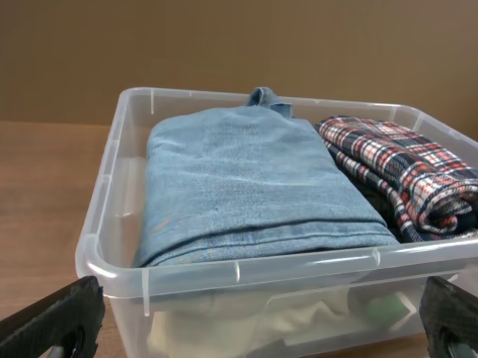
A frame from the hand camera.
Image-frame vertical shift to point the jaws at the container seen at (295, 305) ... Down
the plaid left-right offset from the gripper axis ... Right 5.5 inches
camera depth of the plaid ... 9.7 inches
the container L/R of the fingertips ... Right
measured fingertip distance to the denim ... 5.6 inches
